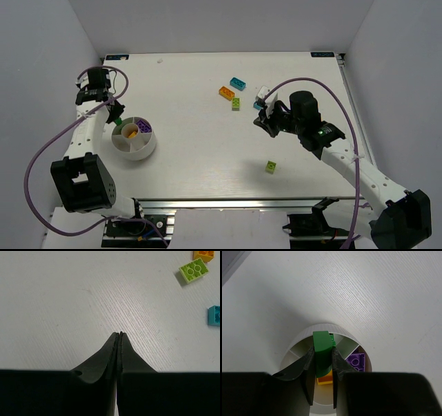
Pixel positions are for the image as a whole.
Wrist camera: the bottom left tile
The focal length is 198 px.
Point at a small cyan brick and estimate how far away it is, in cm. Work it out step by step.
Position in the image: (219, 315)
Edges: (219, 306), (219, 326)
Apparent size = 326 − 306 = 20 px
Real size ≈ 3.5 cm
Depth = focal length × real size ÷ apparent size = 198 × 3.5 ÷ 20 = 34.6 cm
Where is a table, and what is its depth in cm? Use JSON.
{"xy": [42, 267], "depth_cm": 34.6}
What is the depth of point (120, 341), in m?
0.128
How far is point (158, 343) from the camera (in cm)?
34.0
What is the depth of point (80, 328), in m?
0.331
